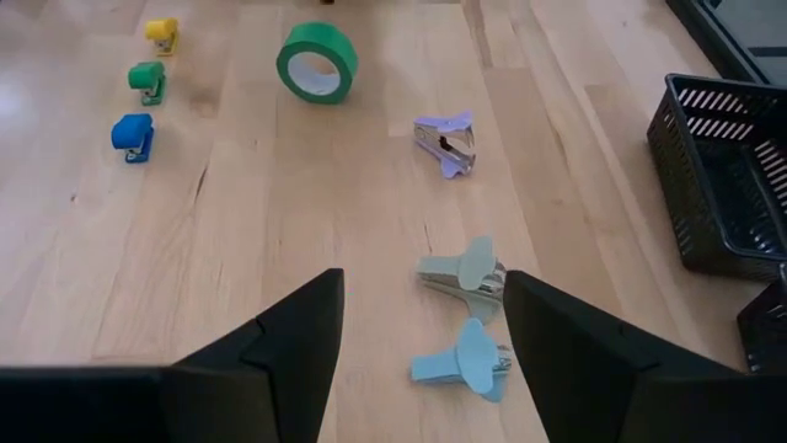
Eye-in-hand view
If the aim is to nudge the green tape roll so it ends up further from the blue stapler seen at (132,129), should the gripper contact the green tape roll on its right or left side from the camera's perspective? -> left
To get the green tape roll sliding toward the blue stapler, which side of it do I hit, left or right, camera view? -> right
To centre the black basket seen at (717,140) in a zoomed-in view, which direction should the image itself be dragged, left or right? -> left
